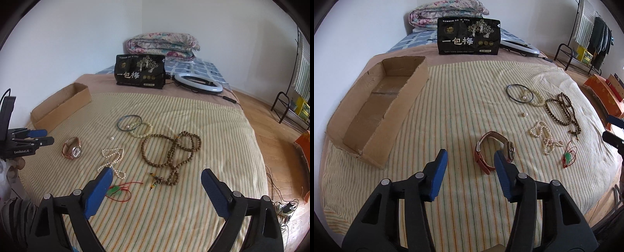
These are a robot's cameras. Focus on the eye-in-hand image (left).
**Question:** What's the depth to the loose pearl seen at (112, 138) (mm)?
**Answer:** 277 mm from the camera.

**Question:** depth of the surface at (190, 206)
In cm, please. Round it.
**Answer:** The depth is 17 cm.

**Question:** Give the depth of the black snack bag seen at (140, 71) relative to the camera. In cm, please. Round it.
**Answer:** The depth is 46 cm.

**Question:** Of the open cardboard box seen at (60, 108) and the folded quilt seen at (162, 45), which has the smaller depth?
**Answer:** The open cardboard box sits closer.

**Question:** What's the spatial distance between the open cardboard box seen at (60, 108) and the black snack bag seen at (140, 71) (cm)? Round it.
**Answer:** It comes to 36 cm.

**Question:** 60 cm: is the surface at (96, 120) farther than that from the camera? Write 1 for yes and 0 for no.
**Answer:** 0

